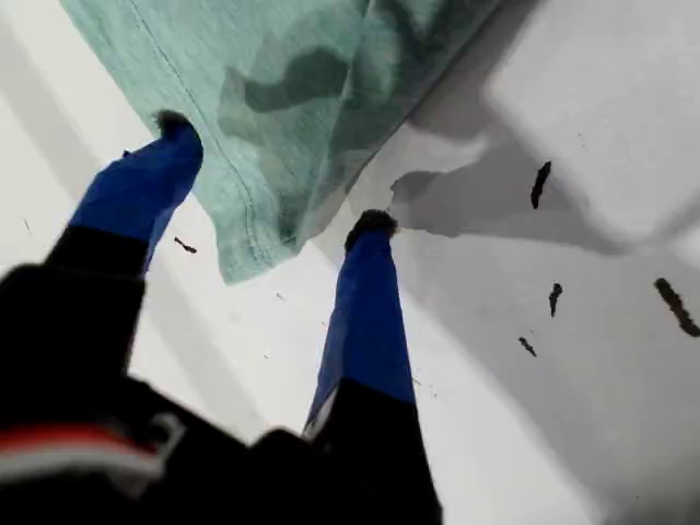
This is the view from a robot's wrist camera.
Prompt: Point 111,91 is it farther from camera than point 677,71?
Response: Yes.

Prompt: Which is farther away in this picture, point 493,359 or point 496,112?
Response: point 493,359

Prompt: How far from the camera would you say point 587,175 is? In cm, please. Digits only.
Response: 12.4

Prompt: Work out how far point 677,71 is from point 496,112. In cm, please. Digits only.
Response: 3.7

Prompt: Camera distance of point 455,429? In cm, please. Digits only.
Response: 18.8

